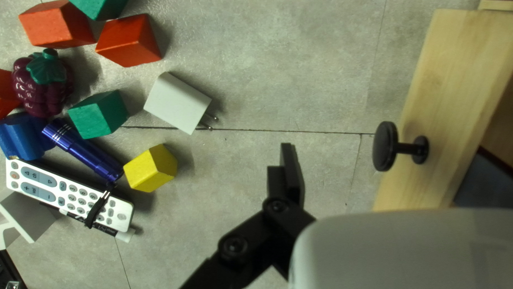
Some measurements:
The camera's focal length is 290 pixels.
> Is the yellow block more than 0.025 m wide, edge to edge? Yes or no?
Yes.
